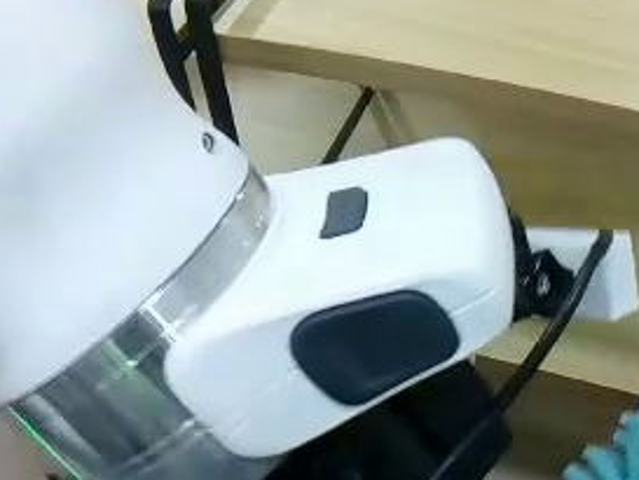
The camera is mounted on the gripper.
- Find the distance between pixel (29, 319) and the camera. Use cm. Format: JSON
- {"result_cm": 15.9}
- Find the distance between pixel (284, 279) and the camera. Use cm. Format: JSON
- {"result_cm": 16.9}
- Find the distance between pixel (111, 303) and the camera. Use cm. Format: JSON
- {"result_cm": 16.4}
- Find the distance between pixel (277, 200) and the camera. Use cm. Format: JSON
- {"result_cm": 20.0}
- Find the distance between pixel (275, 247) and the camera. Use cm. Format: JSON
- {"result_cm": 18.2}
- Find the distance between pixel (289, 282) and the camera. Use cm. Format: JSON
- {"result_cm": 16.7}
